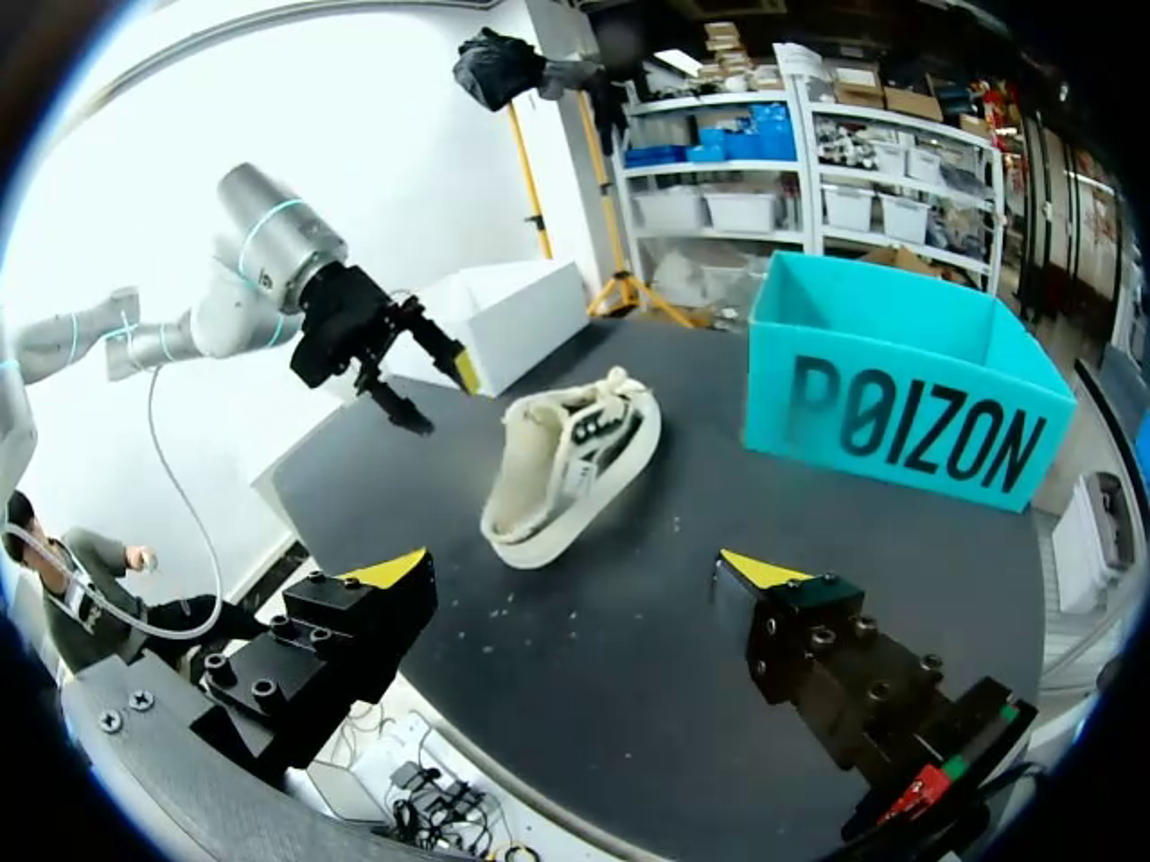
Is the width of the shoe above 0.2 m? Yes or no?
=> No.
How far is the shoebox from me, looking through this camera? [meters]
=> Somewhere near 0.265 m.
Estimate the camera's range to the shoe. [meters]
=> The camera is 0.345 m from the shoe.
